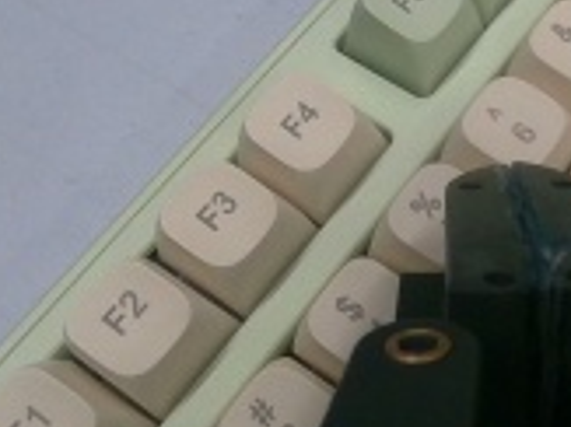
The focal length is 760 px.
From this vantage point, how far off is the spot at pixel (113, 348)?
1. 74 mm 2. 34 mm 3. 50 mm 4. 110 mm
4.
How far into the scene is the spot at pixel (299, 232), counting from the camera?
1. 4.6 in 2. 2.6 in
1.
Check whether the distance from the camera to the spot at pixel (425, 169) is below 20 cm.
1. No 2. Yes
2.
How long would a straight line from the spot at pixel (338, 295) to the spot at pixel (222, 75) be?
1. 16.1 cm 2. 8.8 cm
2.
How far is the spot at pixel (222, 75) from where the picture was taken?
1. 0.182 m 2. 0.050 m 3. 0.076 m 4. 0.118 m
1.
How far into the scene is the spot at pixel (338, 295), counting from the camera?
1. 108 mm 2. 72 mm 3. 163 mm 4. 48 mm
1.
